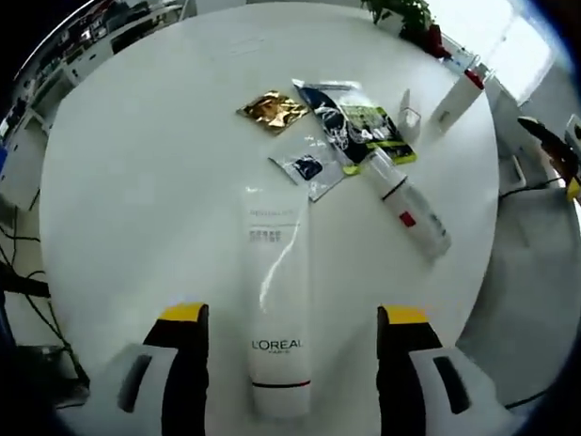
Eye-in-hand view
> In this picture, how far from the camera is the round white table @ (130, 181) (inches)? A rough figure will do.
6in
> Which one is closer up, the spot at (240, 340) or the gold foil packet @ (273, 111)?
The spot at (240, 340)
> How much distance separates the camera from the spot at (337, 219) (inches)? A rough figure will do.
7in
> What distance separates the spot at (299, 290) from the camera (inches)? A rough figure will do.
6in
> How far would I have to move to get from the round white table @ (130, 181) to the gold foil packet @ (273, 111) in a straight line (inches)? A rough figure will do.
7in
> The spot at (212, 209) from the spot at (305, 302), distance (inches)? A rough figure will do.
4in
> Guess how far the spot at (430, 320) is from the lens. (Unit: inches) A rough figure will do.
6in
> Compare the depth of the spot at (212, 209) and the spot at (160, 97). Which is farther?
The spot at (160, 97)
